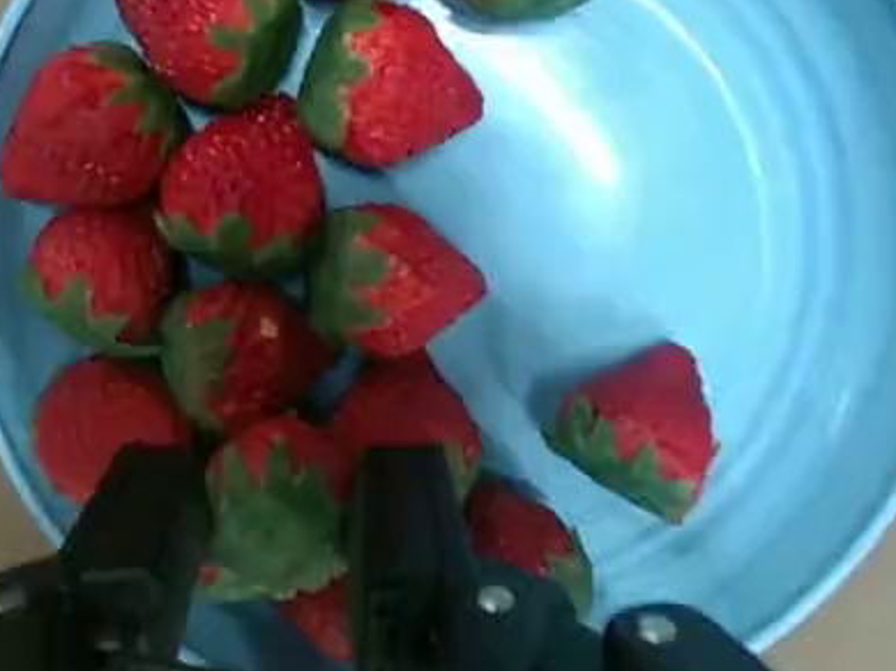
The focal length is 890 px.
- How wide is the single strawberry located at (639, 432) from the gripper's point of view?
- I'd say 2.8 cm.
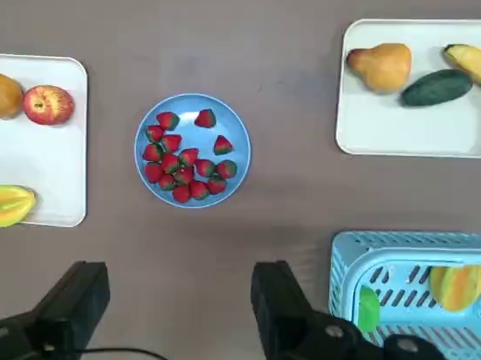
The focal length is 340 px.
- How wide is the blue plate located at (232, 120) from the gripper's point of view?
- I'd say 20.0 cm.
